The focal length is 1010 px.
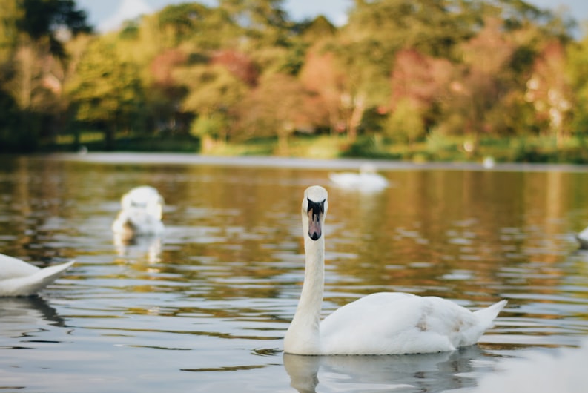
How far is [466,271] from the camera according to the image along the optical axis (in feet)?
37.2

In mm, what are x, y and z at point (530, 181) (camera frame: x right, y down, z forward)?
(8338, -534, 35816)

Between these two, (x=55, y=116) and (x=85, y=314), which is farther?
(x=55, y=116)

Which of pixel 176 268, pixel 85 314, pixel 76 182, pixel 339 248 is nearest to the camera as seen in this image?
pixel 85 314

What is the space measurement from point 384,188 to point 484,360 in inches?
945

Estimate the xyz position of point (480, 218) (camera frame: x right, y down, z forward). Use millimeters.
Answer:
(3551, 417, 19274)

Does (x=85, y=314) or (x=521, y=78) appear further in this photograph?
(x=521, y=78)

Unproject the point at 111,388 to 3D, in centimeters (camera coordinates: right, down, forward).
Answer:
(-100, 106, 550)

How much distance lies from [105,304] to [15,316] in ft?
3.12

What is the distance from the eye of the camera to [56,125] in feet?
243

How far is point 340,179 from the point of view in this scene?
30789 millimetres

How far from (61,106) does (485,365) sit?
225ft

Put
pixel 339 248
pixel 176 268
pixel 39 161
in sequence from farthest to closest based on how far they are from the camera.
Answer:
pixel 39 161 > pixel 339 248 > pixel 176 268

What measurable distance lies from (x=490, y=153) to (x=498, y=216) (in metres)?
38.4

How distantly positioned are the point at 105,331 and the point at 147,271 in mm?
3627

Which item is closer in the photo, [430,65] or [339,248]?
[339,248]

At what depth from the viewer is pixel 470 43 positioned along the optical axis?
61.8 meters

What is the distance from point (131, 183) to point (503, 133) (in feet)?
126

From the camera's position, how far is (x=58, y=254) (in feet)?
39.4

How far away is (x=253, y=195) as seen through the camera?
2542 cm

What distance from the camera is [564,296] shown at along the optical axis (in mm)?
9425

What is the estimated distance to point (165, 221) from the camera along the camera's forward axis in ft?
58.0

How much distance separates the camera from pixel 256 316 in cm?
799
